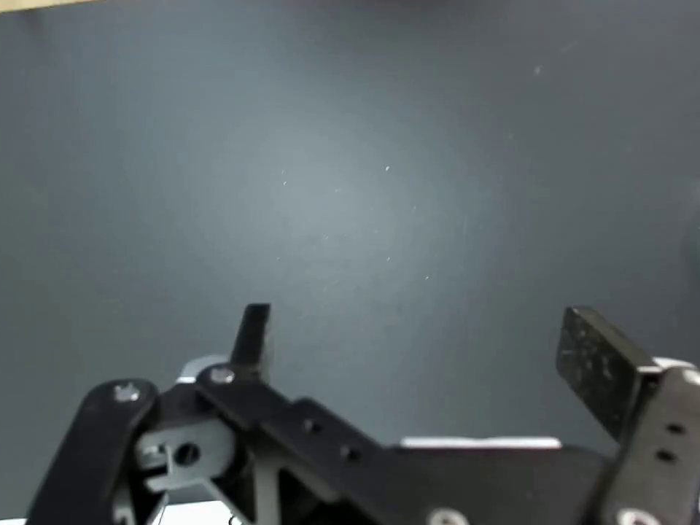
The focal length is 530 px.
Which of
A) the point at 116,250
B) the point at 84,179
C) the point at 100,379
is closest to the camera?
the point at 84,179

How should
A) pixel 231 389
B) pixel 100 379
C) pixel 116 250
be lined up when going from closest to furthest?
pixel 231 389 → pixel 116 250 → pixel 100 379

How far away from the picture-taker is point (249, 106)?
53.6 cm

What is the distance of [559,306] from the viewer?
0.650 m

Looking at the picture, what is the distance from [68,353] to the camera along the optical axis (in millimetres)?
676

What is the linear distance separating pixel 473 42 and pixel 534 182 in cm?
15.9

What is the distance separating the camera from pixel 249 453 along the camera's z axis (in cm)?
9.8

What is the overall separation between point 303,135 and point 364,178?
79 millimetres

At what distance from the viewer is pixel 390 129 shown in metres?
0.553

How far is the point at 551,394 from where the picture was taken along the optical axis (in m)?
0.717

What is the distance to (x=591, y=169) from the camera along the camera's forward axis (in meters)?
0.579

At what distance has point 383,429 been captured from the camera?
74.5cm

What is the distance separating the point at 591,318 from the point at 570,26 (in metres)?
0.468

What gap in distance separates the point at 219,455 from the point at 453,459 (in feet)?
0.166

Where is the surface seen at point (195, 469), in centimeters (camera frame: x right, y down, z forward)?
(-3.3, 4.4, 11.3)

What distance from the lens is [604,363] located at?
0.456 ft

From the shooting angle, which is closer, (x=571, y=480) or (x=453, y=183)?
(x=571, y=480)

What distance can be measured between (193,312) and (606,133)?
0.507 metres

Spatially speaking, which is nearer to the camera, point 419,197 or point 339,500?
point 339,500

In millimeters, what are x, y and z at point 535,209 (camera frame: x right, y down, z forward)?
(200, -57, 595)

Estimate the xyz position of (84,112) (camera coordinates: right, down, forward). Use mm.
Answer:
(-271, -153, 531)

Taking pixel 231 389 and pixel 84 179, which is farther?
pixel 84 179

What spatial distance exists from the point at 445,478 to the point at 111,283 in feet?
2.075
